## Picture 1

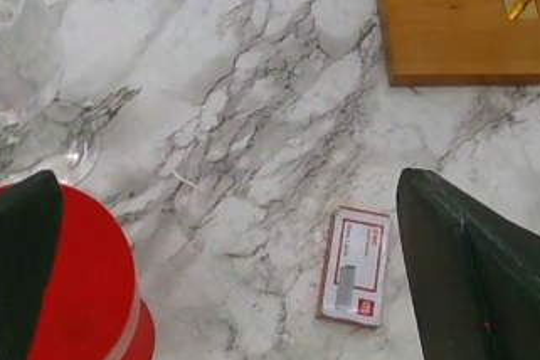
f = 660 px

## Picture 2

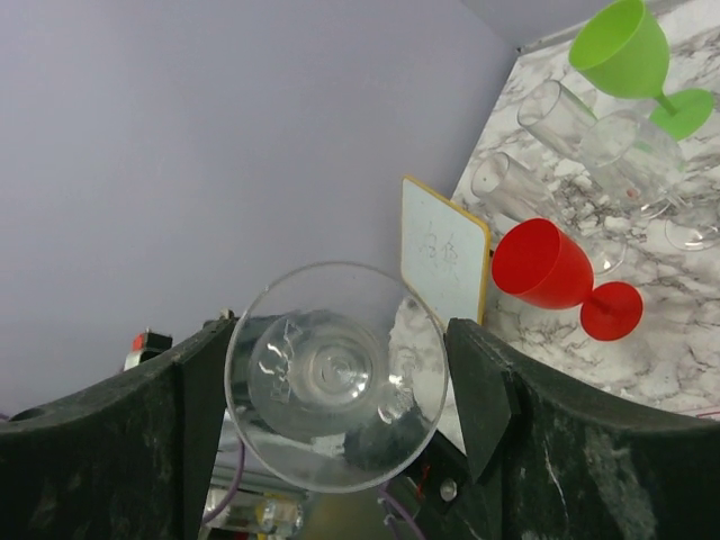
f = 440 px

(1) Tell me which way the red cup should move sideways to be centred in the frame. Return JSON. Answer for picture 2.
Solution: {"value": "left"}
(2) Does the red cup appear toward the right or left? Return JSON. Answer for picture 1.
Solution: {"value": "left"}
